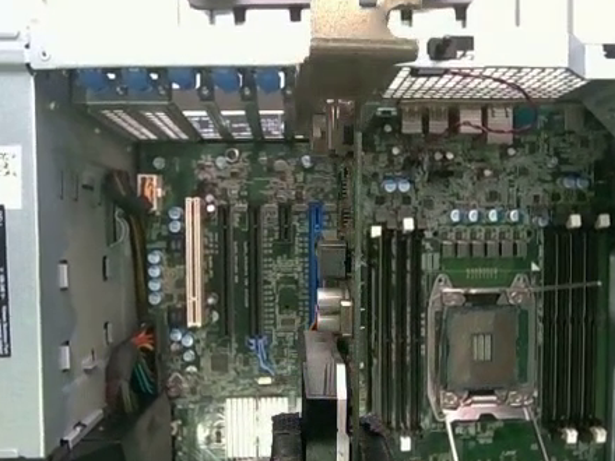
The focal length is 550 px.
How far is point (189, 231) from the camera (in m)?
0.361
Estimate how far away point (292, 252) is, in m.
0.377
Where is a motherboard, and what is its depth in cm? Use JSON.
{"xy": [460, 217], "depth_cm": 37.5}
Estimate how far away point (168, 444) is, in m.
0.353
